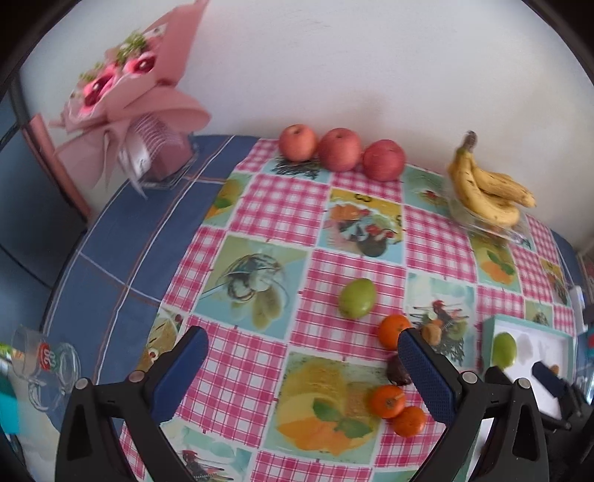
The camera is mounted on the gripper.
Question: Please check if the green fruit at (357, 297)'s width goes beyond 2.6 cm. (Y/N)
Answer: Y

